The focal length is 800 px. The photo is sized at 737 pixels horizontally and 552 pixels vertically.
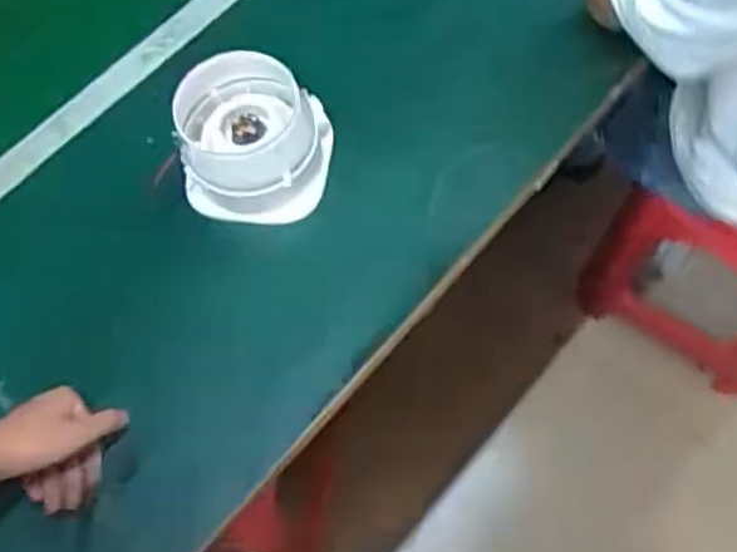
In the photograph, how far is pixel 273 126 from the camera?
763 millimetres

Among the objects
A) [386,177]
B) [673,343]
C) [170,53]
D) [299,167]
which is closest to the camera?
[299,167]

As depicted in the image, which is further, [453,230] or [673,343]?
[673,343]

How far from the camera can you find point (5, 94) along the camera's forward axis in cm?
117.5

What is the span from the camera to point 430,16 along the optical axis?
918 millimetres

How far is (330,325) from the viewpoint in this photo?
3.418 ft

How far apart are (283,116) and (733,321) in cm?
102.1

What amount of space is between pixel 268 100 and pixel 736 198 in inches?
22.59

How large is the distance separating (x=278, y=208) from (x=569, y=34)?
393mm

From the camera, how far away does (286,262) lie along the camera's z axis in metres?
1.019

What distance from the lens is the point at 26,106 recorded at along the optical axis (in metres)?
1.198

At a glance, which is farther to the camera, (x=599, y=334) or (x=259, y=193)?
(x=599, y=334)

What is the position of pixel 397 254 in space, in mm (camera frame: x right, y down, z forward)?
(37, -29, 1004)

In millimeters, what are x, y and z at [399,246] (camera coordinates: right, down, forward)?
(40, -38, 1001)

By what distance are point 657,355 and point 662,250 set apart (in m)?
0.201

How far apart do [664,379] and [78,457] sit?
1046 millimetres

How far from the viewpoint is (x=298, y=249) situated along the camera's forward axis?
1.014 meters

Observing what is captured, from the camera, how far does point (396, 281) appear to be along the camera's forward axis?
1.017 metres

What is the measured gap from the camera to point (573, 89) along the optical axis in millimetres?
892

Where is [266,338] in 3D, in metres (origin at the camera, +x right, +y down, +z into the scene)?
(-0.129, 0.077, 1.054)

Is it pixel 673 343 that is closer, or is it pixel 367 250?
pixel 367 250

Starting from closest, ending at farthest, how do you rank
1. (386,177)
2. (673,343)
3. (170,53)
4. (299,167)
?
(299,167) < (170,53) < (386,177) < (673,343)

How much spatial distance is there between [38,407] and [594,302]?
102.1 cm
